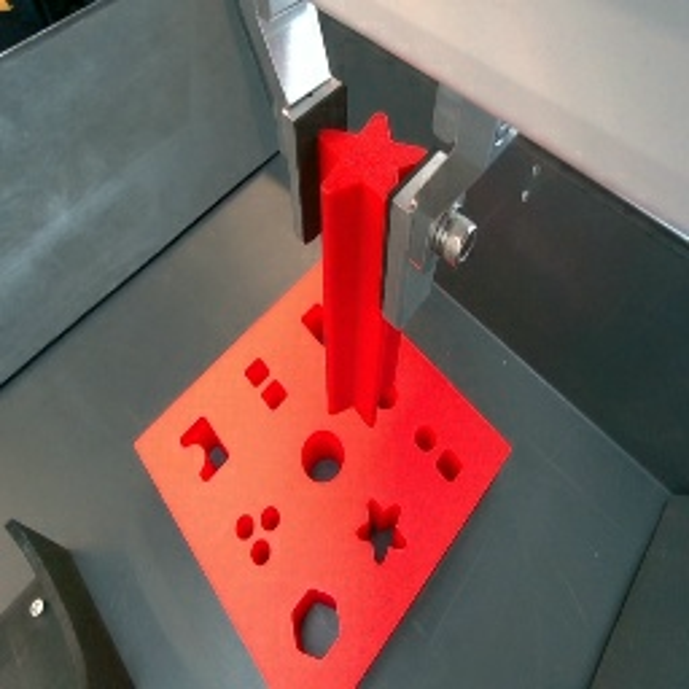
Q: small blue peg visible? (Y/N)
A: N
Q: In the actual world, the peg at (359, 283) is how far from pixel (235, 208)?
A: 449 millimeters
